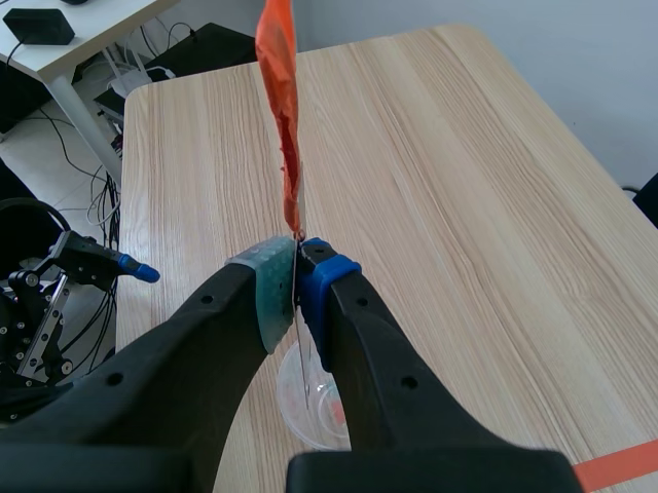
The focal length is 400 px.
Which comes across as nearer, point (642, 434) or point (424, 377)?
point (424, 377)

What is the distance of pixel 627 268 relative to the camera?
0.418m

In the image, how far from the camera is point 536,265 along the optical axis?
42.8 cm

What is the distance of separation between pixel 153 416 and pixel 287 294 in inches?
2.33

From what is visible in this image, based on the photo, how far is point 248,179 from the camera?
52.4 centimetres

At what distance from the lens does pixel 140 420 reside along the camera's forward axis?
61 mm

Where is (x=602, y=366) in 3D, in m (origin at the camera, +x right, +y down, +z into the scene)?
(0.247, 0.113, 0.367)

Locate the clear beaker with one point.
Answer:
(314,404)

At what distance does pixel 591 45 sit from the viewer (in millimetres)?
780

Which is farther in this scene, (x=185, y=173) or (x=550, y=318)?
(x=185, y=173)

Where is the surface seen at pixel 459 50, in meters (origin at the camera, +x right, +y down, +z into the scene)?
(0.199, -0.313, 0.645)

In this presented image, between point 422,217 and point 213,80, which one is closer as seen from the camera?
point 422,217

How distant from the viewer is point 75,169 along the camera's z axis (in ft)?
5.306

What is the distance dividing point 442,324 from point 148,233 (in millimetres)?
357

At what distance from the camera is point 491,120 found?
1.810 feet

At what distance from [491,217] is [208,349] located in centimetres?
44.1

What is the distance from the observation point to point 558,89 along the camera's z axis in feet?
2.909

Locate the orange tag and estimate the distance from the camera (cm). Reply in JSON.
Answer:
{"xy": [280, 103], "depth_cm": 9.7}

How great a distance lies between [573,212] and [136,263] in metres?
0.463
